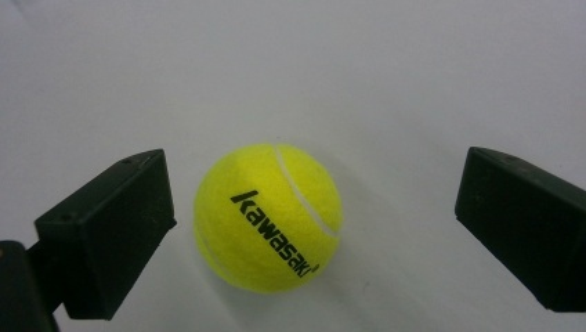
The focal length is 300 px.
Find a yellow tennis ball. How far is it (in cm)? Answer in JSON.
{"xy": [267, 224], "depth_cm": 10.6}
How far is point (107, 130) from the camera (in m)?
0.209
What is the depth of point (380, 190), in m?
0.175
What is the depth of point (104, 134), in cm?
20.8
